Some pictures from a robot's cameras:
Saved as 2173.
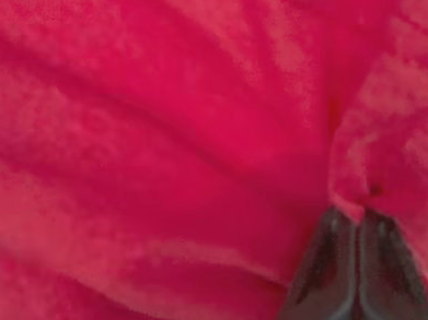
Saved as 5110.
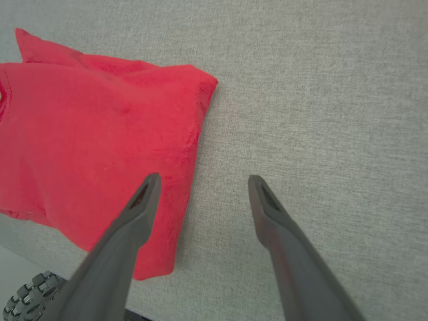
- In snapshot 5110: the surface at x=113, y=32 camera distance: 213 millimeters
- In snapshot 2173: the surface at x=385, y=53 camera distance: 86 millimeters
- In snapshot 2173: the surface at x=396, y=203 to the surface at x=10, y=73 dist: 81 millimeters
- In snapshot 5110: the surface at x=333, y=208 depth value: 149 millimeters
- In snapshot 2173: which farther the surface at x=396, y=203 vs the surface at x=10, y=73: the surface at x=10, y=73
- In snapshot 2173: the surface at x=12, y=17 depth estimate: 115 millimeters
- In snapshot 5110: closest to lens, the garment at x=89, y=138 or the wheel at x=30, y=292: the garment
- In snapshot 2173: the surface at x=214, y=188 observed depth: 105 millimeters
